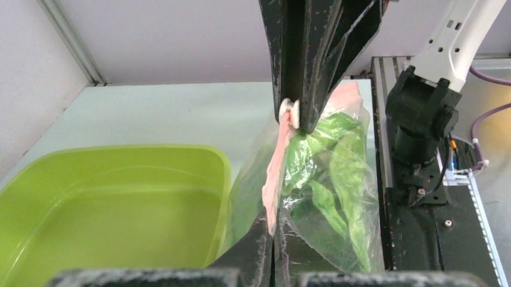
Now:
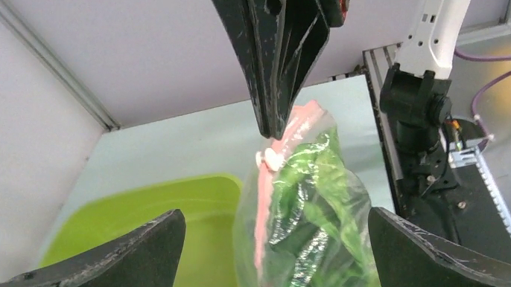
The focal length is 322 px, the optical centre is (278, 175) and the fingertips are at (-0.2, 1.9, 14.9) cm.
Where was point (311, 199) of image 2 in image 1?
[317, 178]
